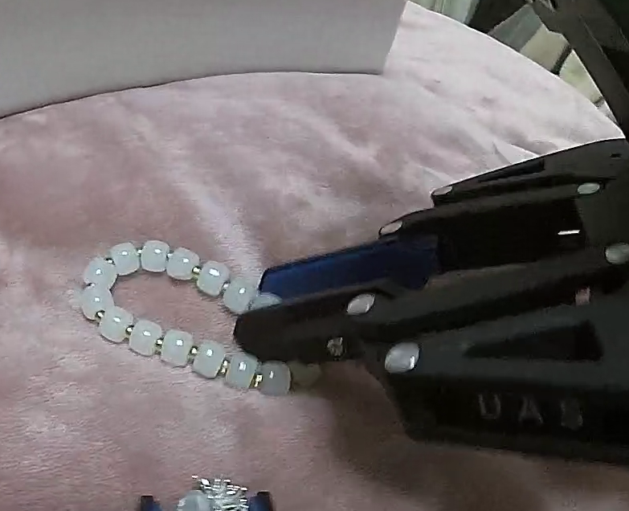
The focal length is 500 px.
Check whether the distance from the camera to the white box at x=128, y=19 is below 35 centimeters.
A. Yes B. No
A. Yes
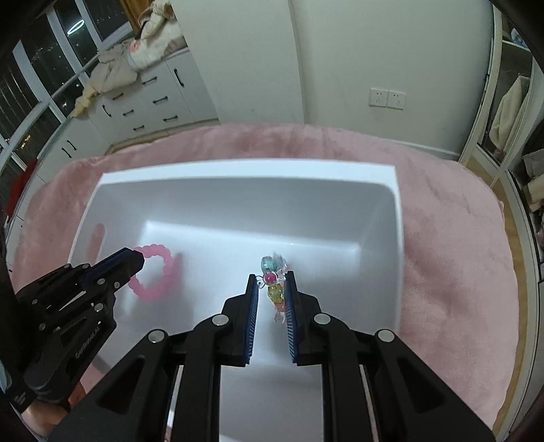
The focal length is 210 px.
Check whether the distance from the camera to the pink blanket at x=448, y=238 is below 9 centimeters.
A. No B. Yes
A. No
